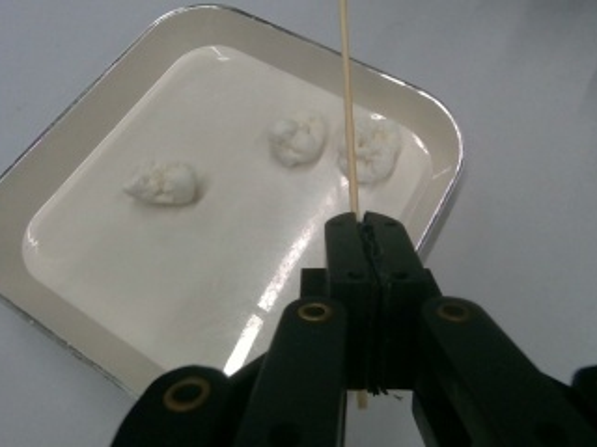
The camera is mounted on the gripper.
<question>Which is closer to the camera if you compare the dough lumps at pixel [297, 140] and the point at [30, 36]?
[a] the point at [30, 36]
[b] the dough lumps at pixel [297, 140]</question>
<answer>[b]</answer>
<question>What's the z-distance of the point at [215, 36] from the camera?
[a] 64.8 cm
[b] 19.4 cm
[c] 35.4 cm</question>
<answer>[b]</answer>
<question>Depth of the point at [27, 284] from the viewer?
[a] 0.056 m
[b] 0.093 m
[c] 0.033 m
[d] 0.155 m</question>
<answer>[d]</answer>
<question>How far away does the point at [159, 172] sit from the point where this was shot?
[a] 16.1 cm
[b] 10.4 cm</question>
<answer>[a]</answer>
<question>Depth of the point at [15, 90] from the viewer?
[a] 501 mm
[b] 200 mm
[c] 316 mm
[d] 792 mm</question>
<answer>[b]</answer>
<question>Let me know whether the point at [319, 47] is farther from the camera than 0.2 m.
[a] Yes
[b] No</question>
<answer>[b]</answer>
